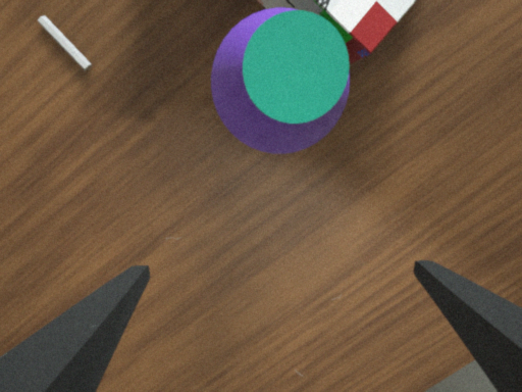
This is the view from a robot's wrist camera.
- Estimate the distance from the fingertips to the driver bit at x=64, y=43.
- 25.6 cm.
